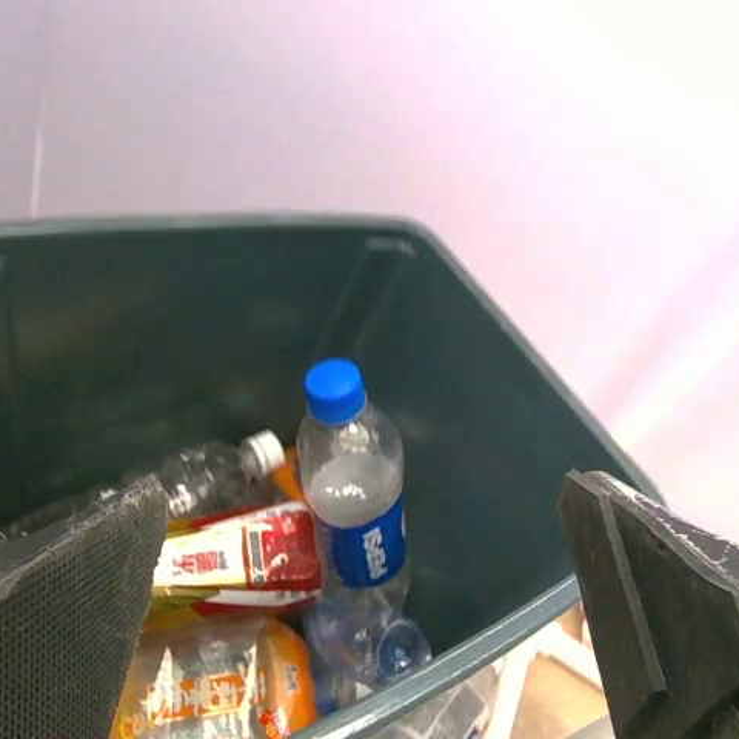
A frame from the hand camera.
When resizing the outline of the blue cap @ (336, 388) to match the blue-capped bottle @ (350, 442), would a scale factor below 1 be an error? yes
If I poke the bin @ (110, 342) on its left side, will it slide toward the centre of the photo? yes
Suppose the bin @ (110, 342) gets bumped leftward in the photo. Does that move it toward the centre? no
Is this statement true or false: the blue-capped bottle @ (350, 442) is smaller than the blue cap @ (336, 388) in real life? false
